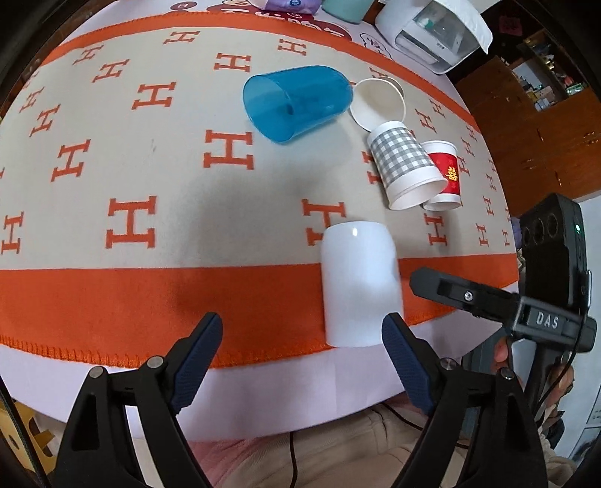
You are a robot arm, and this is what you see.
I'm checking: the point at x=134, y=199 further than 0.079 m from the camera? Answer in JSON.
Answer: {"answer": true}
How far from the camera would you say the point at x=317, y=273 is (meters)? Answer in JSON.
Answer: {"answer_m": 0.20}
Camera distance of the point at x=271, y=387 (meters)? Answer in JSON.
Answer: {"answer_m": 0.17}
